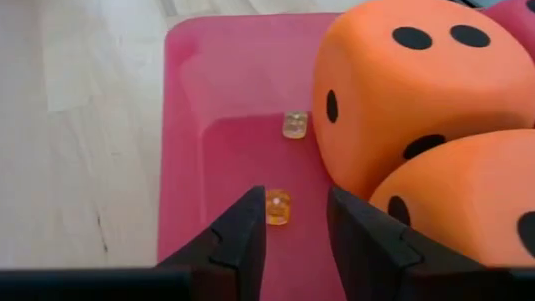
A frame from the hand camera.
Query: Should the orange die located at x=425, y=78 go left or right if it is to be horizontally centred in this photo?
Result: left
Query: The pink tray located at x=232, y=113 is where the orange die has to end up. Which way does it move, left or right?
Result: left
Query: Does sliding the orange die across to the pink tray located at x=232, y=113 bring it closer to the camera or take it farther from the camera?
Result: farther
